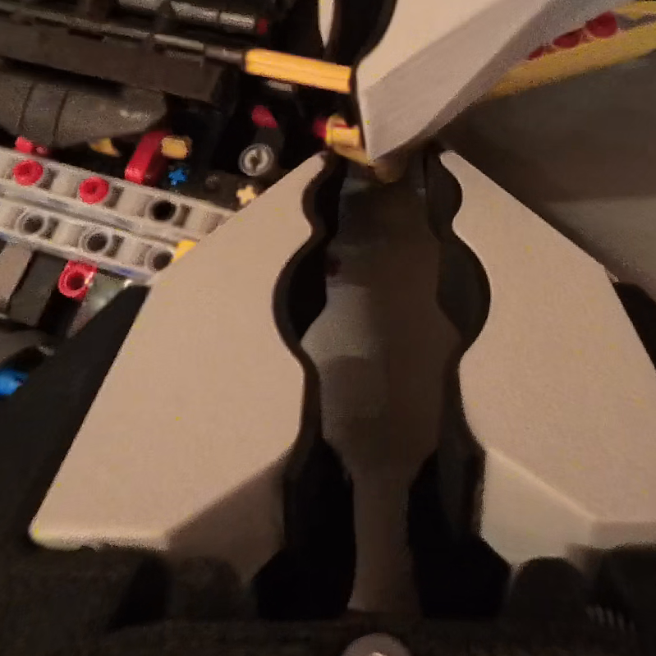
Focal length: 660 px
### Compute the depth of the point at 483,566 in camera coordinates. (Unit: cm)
14.5 centimeters.

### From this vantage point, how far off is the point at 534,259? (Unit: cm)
9.7 centimeters.

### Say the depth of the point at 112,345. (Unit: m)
0.089 meters.

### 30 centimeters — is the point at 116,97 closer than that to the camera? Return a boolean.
True

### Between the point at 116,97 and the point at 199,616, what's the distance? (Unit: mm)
100 millimeters.

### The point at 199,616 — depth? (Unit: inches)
2.5 inches.

